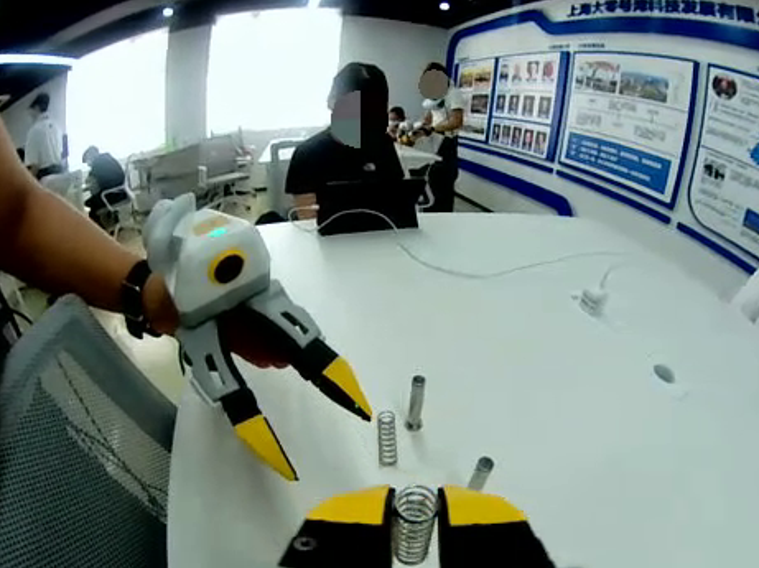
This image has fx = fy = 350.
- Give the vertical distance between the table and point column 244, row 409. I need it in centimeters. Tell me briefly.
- Its height is 8.8 centimeters.
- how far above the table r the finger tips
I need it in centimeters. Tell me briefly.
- The drop is 13.2 centimeters.
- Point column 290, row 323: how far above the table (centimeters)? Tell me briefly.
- It's 11.0 centimeters up.
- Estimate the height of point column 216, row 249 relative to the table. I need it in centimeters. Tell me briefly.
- It's 17.8 centimeters up.
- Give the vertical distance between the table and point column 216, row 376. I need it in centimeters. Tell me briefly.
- It's 10.1 centimeters up.
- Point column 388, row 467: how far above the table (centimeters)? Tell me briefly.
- Its height is 0.0 centimeters.
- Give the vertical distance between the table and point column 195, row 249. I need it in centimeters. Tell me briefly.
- It's 18.2 centimeters up.
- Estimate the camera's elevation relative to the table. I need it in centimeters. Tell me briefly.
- The camera is at 25.2 centimeters.
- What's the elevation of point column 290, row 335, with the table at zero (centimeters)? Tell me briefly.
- It's 10.6 centimeters up.
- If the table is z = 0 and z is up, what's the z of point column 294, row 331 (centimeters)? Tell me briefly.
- It's 10.7 centimeters up.
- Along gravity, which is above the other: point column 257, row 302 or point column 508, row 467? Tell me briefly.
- It's point column 257, row 302.
